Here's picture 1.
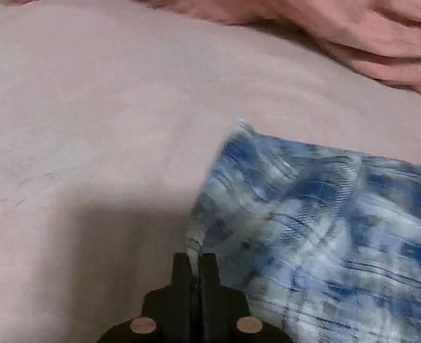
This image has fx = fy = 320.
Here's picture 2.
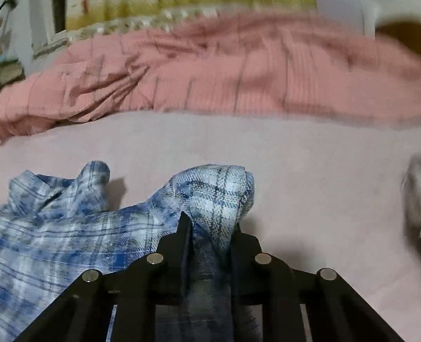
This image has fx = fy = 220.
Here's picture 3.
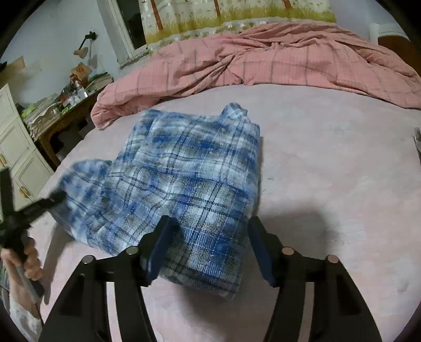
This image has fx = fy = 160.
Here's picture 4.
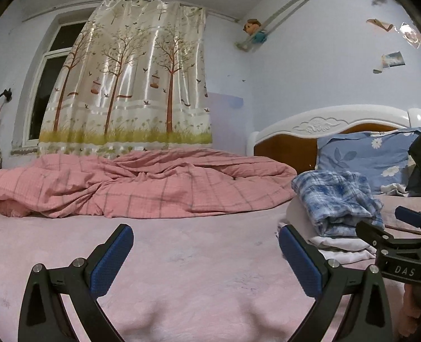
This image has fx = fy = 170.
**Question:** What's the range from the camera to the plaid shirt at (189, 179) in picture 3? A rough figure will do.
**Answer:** 14 cm.

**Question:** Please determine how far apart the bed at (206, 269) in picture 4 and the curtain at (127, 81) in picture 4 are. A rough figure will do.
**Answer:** 129 cm.

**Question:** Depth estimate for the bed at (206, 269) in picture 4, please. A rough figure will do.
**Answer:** 28 cm.

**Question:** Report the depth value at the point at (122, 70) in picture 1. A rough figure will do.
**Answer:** 23 cm.

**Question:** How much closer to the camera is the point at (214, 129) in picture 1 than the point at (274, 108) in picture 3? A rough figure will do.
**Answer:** 11 cm.

